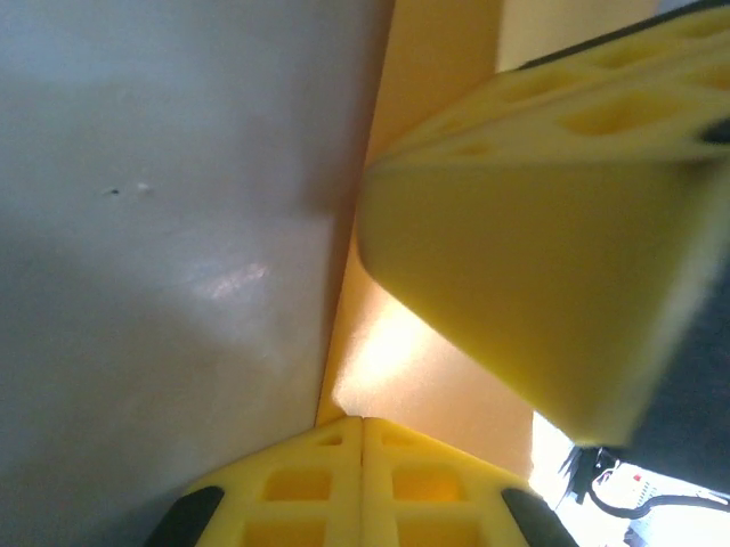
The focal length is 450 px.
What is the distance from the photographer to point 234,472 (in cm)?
6.8

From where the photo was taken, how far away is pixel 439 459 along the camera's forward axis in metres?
0.072

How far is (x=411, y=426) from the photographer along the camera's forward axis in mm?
112

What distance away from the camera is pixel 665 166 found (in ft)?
0.115

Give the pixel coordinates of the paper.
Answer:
(439, 377)

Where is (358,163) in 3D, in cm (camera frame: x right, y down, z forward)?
(0.0, -1.8, 7.2)

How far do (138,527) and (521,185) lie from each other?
67 millimetres

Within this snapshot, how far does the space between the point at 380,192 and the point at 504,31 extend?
54 mm

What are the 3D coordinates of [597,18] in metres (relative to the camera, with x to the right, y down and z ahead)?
(0.066, -0.071, 0.122)

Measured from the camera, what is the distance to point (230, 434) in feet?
0.229

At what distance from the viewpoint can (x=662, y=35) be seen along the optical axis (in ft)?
0.215

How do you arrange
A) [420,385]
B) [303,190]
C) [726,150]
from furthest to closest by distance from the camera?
1. [420,385]
2. [303,190]
3. [726,150]

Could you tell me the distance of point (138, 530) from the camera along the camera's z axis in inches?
2.46

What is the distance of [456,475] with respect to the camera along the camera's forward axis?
6.9 centimetres

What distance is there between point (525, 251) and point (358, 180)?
0.117 feet

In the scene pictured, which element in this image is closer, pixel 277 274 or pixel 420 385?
pixel 277 274

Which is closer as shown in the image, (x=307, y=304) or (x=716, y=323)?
(x=716, y=323)

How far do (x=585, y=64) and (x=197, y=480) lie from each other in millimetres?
85
